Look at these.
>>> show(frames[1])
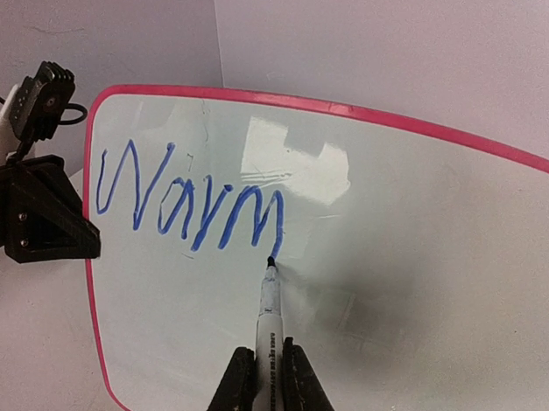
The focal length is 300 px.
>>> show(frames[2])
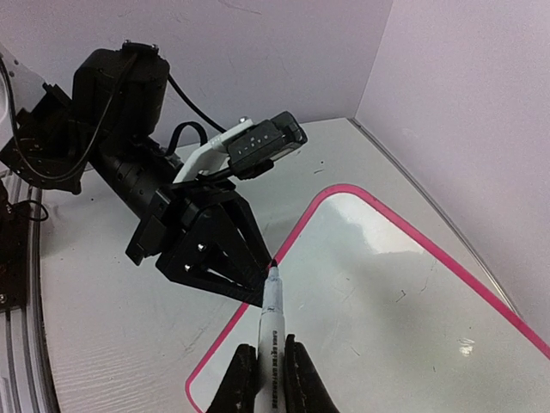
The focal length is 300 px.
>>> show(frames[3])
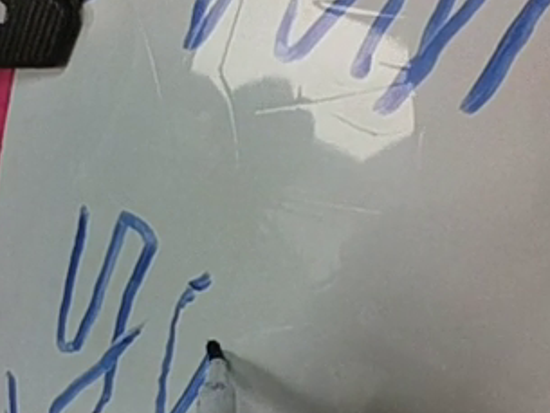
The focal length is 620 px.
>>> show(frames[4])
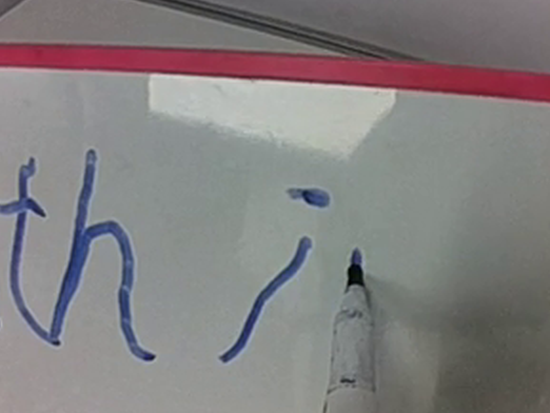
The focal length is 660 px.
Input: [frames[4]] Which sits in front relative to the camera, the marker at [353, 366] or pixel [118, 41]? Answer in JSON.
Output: {"estimate": "marker at [353, 366]"}
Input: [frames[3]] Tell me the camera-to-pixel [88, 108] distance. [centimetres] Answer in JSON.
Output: {"estimate_cm": 13.6}
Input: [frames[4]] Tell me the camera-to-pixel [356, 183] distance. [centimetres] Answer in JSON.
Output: {"estimate_cm": 13.4}
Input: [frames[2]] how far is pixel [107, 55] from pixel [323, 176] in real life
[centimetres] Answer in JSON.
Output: {"estimate_cm": 44.3}
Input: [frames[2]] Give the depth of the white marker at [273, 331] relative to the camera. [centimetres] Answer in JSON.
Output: {"estimate_cm": 9.8}
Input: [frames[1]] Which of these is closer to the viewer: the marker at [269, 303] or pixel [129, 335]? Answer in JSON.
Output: {"estimate": "marker at [269, 303]"}
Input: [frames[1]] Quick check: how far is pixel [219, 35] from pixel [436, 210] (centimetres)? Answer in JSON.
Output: {"estimate_cm": 71.1}
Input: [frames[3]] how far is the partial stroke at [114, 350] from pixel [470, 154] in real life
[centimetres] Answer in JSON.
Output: {"estimate_cm": 9.6}
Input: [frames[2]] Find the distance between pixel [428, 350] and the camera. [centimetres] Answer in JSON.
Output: {"estimate_cm": 14.8}
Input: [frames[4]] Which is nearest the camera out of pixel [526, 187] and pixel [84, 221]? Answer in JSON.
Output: {"estimate": "pixel [526, 187]"}
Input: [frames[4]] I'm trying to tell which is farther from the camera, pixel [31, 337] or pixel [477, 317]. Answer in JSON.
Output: {"estimate": "pixel [31, 337]"}
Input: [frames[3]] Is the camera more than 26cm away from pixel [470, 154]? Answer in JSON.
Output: {"estimate": false}
